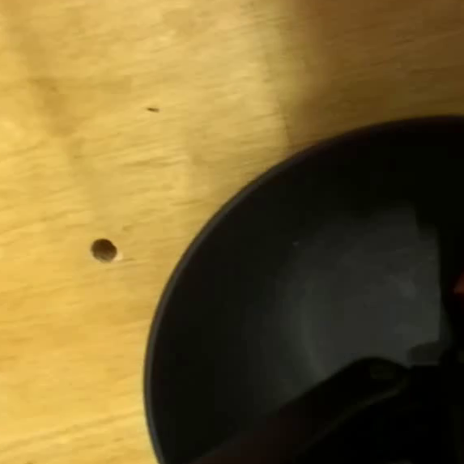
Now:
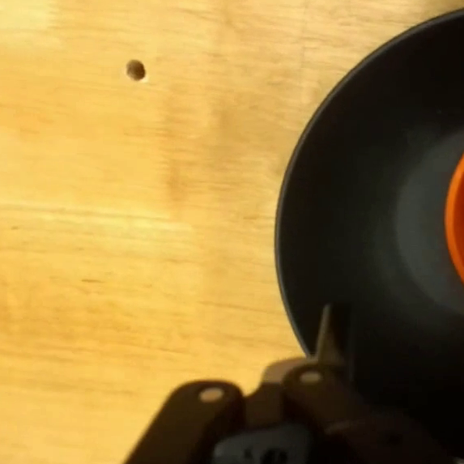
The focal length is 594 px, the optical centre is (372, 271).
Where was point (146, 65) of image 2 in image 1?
[114, 241]
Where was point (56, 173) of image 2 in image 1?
[54, 391]
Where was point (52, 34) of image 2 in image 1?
out of view
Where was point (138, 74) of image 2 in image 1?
[109, 254]
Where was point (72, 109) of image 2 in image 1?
[45, 318]
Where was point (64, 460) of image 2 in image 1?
out of view
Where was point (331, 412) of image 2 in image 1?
on the gripper
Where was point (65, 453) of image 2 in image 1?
out of view
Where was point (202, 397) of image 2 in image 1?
on the gripper
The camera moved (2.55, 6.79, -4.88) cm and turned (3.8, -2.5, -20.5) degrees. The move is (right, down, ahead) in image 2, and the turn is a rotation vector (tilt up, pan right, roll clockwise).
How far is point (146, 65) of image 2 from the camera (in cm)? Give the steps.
Match in image 1: (114, 241)
Lens distortion: small
With the camera's turn undone = (114, 241) rotated by (-3.8, 2.5, 20.5) degrees = (164, 198)
Disparity in y = 198 − 65 = 133 px
Pixels from centre = 198 − 271 = -73 px
Depth = (focal length × move down − pixels from centre × move ahead) / disparity = (594 × 6.79 − (-73) × (-4.88)) / 133 = (4033.26 − 356.24) / 133 = 3677.02 / 133 = 27.6 cm
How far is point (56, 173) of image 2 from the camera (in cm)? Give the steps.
Match in image 1: (54, 391)
Lens distortion: small
With the camera's turn undone = (54, 391) rotated by (-3.8, 2.5, 20.5) degrees = (55, 315)
Disparity in y = 315 − 173 = 142 px
Pixels from centre = 315 − 271 = 44 px
Depth = (focal length × move down − pixels from centre × move ahead) / disparity = (594 × 6.79 − 44 × (-4.88)) / 142 = (4033.26 − (-214.72)) / 142 = 4247.98 / 142 = 29.9 cm
